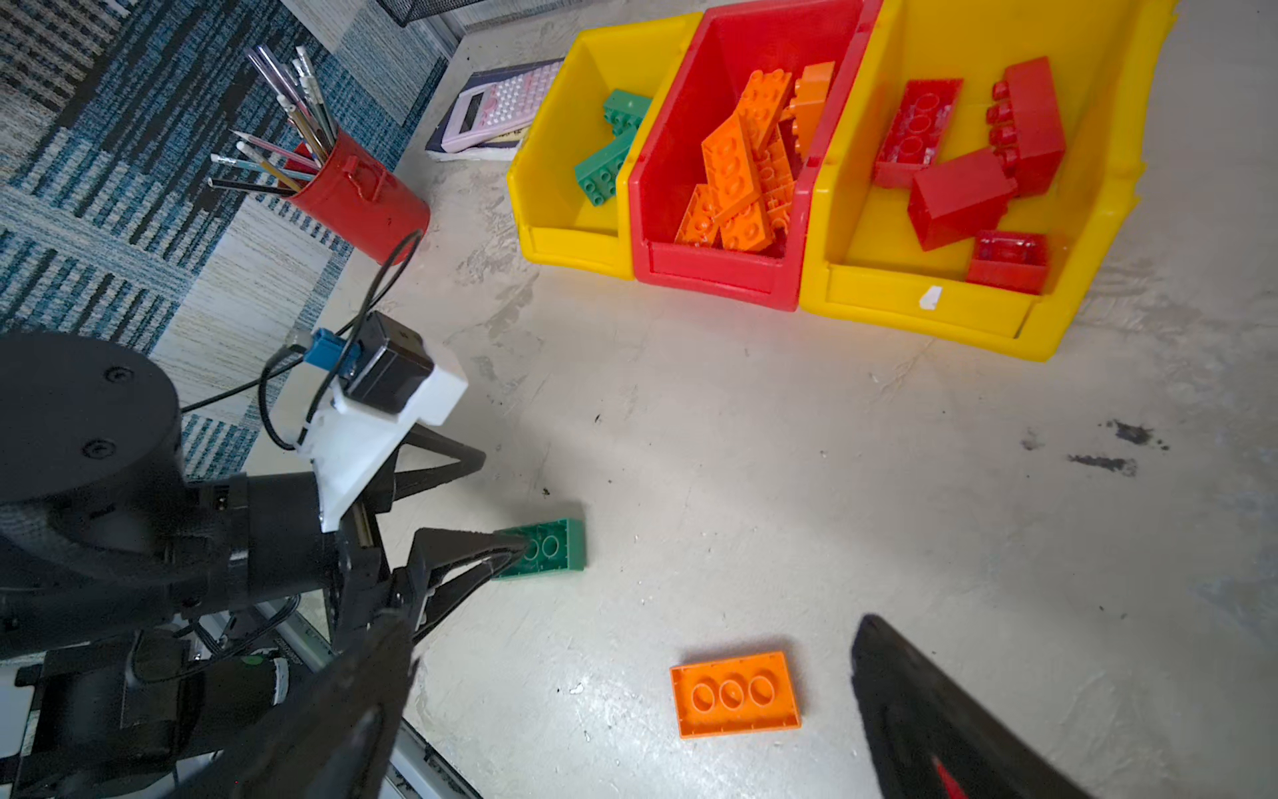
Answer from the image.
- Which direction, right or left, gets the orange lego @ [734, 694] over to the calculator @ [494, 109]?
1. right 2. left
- 2
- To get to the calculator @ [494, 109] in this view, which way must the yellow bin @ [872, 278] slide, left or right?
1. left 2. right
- 1
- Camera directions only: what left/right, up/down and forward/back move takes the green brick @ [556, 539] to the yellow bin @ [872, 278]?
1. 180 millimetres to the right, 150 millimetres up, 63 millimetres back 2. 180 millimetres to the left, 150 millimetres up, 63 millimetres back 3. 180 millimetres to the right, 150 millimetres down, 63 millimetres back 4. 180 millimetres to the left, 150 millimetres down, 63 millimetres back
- 1
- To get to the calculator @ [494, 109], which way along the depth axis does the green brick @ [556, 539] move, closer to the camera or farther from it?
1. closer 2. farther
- 2
